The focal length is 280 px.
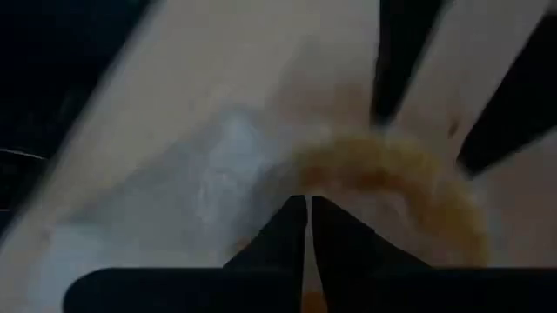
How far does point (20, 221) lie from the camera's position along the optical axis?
0.586 ft

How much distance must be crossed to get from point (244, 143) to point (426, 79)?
0.441ft

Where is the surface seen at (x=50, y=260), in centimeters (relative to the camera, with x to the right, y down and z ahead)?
(-14.3, 6.4, 17.5)

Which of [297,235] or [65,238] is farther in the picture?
[65,238]

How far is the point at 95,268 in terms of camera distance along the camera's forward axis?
0.572 ft

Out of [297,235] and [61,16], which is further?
[61,16]

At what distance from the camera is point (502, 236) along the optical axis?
17.5cm

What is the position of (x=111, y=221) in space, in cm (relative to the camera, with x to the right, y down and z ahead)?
(-10.7, 4.1, 17.9)

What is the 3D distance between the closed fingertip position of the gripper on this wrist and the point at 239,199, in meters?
0.083

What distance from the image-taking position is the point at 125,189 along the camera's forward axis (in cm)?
18.3

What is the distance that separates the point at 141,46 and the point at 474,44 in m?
0.237

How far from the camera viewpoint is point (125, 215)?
0.180 metres

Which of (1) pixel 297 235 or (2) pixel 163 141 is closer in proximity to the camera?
(1) pixel 297 235

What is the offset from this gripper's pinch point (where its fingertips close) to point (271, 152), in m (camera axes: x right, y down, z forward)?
(-0.016, -0.022, 0.079)

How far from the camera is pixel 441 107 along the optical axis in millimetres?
192

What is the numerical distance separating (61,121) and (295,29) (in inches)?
6.89

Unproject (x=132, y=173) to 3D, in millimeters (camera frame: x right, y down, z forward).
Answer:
(-96, 10, 185)

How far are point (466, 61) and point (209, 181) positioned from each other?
0.644 ft

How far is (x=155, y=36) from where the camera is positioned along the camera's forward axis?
202 mm

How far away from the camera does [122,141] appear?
7.46 inches

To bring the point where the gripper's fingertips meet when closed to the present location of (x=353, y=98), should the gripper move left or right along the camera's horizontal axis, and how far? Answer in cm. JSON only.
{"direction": "right", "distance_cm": 4.0}

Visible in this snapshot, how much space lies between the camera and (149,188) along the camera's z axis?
0.183 meters

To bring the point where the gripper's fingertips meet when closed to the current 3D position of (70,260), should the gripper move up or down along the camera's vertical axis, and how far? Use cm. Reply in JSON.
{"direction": "down", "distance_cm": 4.6}

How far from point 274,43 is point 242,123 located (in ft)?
0.202

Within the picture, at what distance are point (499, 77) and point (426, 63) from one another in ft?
0.164
